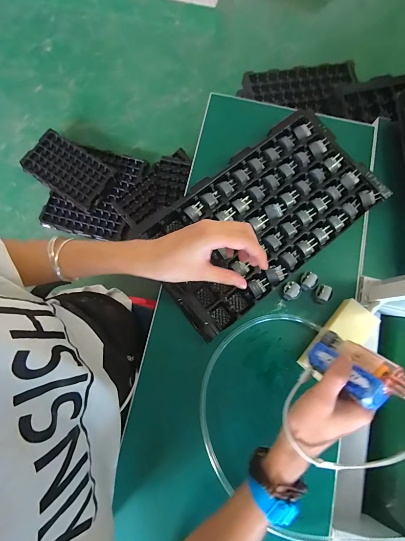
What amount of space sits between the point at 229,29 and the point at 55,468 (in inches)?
74.60

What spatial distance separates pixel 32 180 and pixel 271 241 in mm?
1234

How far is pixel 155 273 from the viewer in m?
0.302

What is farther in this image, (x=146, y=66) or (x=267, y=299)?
(x=146, y=66)

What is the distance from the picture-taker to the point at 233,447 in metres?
0.373

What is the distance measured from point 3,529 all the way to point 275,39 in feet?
6.517

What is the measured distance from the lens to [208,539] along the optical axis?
0.294 meters

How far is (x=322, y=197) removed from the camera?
0.430m

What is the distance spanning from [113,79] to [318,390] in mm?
1722

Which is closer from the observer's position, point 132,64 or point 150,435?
point 150,435

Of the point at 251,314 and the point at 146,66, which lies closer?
the point at 251,314

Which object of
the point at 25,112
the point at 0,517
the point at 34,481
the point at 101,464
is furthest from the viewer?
the point at 25,112

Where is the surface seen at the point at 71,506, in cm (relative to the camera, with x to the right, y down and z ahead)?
(-11.1, 20.0, 23.6)

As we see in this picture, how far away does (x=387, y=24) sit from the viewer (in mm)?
1614

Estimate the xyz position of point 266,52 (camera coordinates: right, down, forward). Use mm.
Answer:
(344, -1162, 1465)

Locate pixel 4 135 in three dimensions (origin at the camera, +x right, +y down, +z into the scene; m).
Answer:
(-0.951, -0.648, 1.332)

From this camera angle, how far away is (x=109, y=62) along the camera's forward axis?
1.463 metres

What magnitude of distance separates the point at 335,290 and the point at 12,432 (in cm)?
41.7

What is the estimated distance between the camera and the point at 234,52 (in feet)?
4.728

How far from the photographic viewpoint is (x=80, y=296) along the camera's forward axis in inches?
17.84

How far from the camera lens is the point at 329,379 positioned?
0.264 metres

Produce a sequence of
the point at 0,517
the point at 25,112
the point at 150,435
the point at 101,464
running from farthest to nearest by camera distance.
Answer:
1. the point at 25,112
2. the point at 150,435
3. the point at 101,464
4. the point at 0,517

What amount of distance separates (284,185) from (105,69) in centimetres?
151.9
